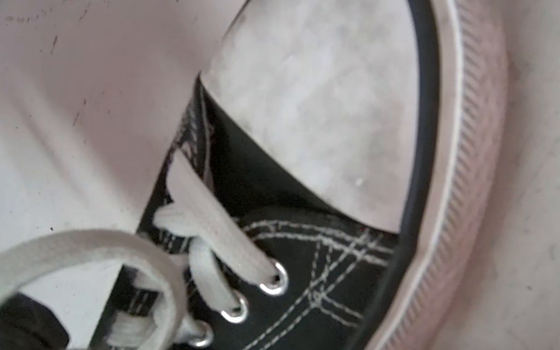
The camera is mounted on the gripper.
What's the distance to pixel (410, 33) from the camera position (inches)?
Around 3.2 inches.

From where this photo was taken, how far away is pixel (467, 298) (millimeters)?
Around 99 millimeters.

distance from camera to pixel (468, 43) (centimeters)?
Around 8.1 centimeters.

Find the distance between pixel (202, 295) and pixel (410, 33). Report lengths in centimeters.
Around 7.6 centimeters.

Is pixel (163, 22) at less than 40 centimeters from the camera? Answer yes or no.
Yes.

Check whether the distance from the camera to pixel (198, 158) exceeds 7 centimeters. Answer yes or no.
Yes.

